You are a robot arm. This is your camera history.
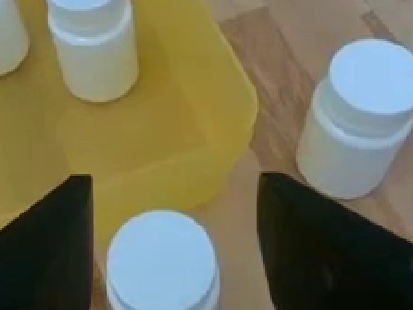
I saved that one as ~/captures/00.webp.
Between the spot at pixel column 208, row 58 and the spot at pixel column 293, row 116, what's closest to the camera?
the spot at pixel column 208, row 58
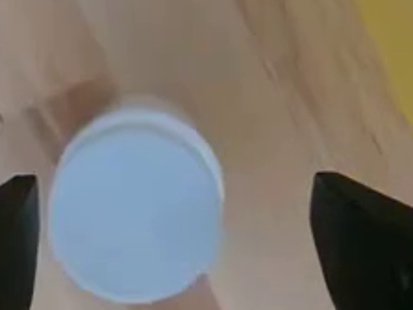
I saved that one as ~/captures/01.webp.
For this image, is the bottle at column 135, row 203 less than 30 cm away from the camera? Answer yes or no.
yes
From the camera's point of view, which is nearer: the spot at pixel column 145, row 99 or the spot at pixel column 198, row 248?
the spot at pixel column 198, row 248
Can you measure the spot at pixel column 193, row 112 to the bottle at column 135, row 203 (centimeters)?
7.2 cm
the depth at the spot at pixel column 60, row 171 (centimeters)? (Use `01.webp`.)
12.0 cm
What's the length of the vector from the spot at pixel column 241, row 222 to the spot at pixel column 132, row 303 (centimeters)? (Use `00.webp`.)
9.8 cm
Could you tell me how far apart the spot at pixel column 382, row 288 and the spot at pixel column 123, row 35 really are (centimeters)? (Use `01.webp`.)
12.0 cm
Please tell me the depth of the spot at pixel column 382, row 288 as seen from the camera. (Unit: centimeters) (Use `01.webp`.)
8.7 cm
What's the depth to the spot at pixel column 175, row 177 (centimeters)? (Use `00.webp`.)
23.3 cm
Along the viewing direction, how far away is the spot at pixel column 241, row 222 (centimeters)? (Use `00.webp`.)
28.0 cm
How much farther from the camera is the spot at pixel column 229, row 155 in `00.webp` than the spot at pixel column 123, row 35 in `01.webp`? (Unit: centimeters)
5.4 cm
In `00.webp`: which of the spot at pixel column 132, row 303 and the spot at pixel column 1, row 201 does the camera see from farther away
the spot at pixel column 1, row 201
